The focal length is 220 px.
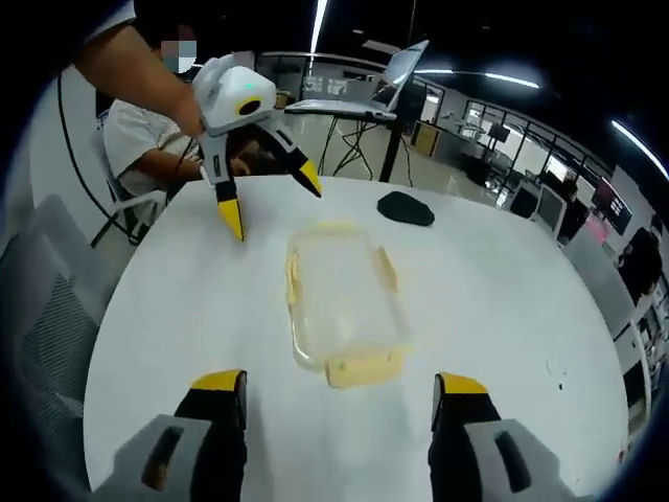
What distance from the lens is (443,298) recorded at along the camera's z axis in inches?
9.67

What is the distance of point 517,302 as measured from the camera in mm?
260

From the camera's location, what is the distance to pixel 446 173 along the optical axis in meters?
3.274

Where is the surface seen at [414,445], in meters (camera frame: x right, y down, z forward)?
(0.064, 0.146, 0.126)

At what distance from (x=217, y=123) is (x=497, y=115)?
5695mm

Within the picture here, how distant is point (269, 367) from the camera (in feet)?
0.533

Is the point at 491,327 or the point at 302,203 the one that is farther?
the point at 302,203

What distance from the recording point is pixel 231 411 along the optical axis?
0.065 metres

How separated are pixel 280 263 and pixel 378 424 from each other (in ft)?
0.640

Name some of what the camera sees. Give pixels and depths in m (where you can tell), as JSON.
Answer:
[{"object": "white round table", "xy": [502, 302], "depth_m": 0.255}, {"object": "stand", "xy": [390, 157], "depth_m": 0.692}, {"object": "grey mesh chair", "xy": [47, 302]}]

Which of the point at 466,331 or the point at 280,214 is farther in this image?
the point at 280,214

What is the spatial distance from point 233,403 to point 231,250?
8.40 inches

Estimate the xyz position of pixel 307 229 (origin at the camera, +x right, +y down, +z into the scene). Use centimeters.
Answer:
(-3.9, -5.1, 30.0)

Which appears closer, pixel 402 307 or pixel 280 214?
pixel 402 307

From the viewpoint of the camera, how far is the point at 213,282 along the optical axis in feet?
0.694

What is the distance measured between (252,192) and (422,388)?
382 millimetres

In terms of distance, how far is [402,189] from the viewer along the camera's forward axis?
46.3cm

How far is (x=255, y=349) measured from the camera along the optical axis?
0.171m
